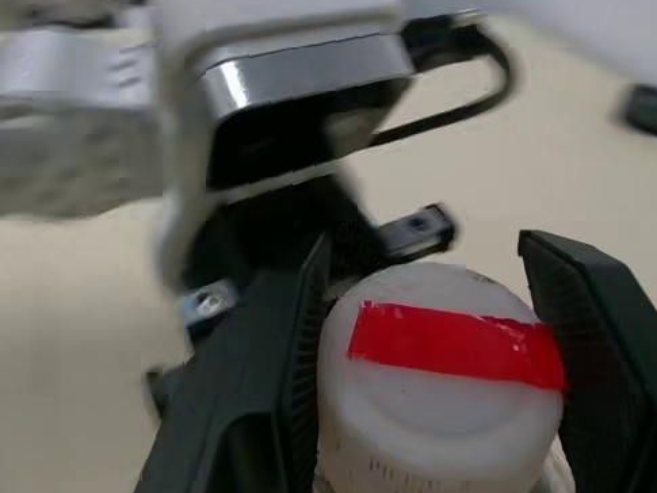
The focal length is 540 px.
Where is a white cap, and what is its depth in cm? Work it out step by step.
Pixel: (439, 381)
Edges: (319, 393), (564, 393)
Span in pixels = 564 − 319 = 245 px
True span ≈ 3.6 cm
Depth = focal length × true span / span in pixels = 540 × 3.6 / 245 = 7.9 cm
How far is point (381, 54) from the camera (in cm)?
10.3
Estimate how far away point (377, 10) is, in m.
0.102
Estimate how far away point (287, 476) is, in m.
0.063
